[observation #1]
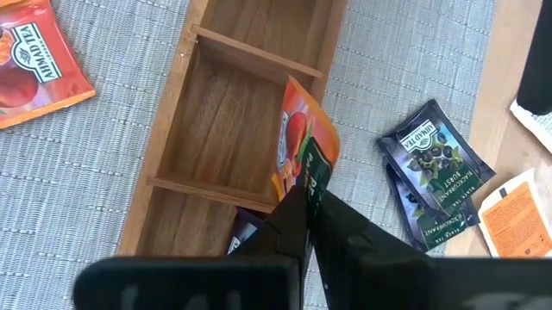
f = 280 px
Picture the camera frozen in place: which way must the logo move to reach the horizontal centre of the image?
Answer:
right
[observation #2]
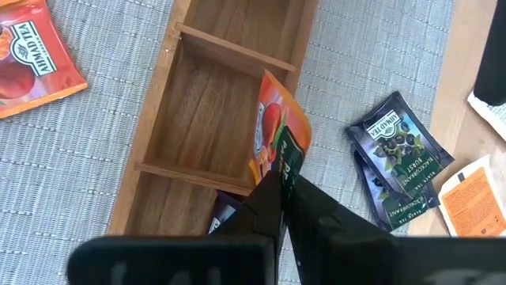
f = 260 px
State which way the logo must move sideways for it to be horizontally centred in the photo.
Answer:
right
